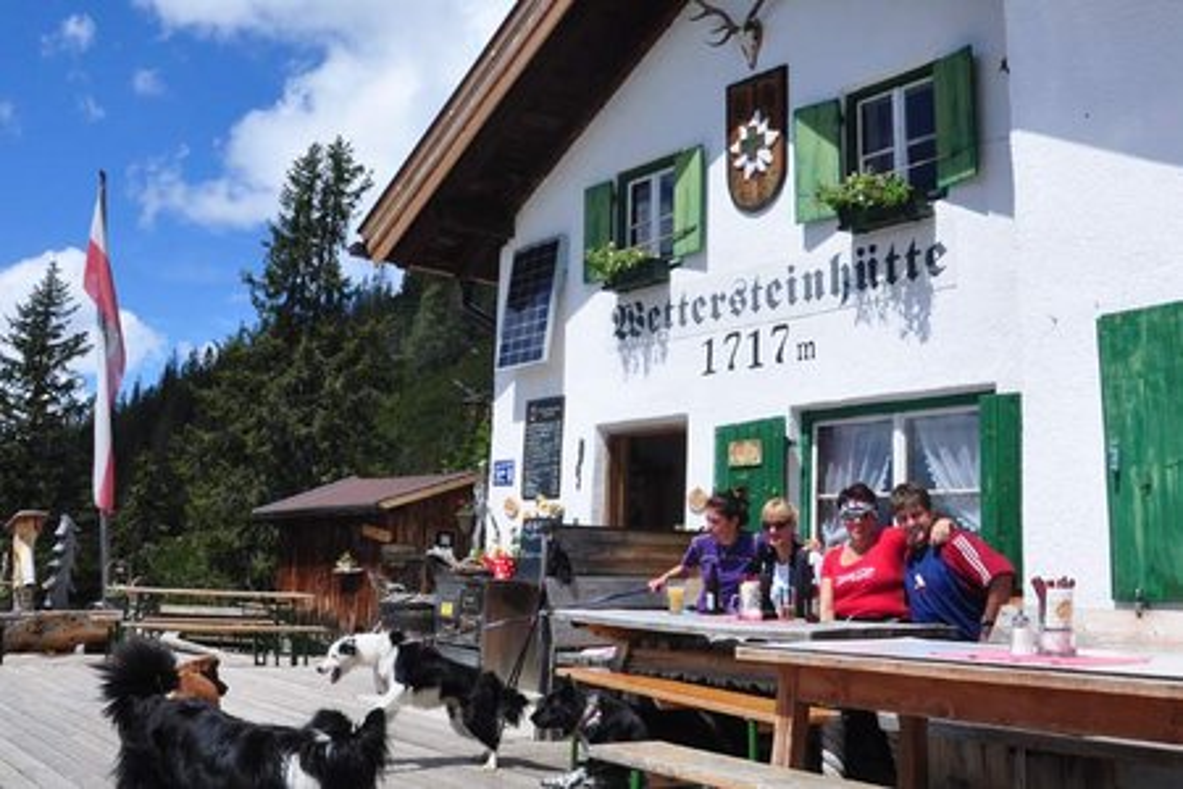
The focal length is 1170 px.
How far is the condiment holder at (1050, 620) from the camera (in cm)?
379.3
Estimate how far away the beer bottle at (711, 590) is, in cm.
659.0
